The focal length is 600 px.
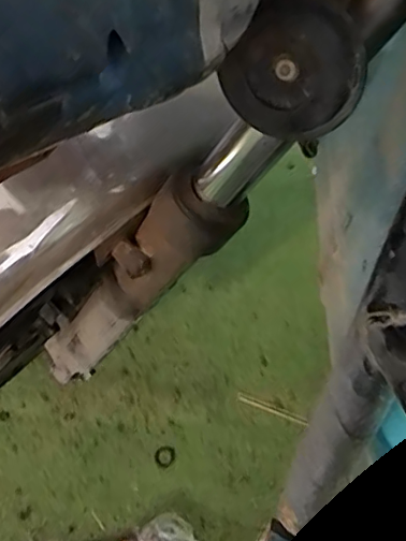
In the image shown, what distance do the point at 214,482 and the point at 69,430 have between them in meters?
0.218

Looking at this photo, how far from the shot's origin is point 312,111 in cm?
25.2

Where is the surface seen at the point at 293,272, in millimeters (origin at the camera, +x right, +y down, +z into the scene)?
(148, 2, 997)

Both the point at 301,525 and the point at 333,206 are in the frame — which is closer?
the point at 301,525

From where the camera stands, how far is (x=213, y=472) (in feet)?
2.730

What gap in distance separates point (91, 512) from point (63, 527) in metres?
0.041

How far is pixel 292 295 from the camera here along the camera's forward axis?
97.7 cm

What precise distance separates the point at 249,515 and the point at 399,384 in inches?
22.94

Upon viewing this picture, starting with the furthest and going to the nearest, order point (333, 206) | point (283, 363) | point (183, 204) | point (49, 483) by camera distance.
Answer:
point (283, 363), point (49, 483), point (333, 206), point (183, 204)

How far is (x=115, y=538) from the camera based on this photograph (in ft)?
2.605

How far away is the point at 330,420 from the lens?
1.235 feet

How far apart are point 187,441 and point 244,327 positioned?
0.196 m

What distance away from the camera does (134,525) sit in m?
0.794

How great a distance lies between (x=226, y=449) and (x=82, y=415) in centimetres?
21.2

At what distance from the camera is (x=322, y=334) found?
3.107ft

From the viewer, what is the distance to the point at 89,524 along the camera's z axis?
2.637 ft

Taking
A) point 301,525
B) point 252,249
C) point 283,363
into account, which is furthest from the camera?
point 252,249

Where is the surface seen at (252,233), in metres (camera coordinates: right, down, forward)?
(0.084, -0.063, 1.019)

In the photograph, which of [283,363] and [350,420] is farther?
[283,363]

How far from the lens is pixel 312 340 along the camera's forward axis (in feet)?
3.084

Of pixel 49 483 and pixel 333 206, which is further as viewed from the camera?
pixel 49 483

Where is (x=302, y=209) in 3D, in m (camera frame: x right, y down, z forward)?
(0.170, -0.105, 1.046)

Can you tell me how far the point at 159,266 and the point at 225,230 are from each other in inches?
2.50
